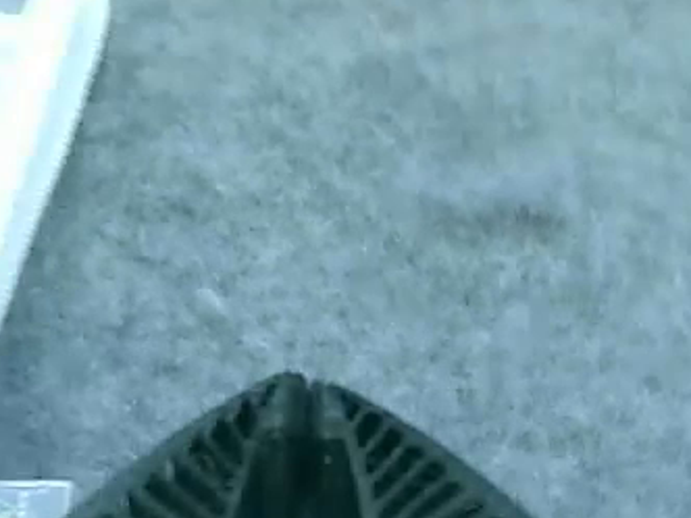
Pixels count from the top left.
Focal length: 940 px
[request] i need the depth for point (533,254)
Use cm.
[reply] It's 21.5 cm away.
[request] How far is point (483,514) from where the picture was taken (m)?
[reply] About 0.101 m from the camera.
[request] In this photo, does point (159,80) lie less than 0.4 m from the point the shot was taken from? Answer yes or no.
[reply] yes
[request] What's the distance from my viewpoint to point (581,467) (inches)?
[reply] It's 7.8 in away.
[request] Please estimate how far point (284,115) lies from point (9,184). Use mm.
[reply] My estimate is 69 mm.
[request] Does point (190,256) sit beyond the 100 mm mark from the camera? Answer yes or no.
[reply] yes
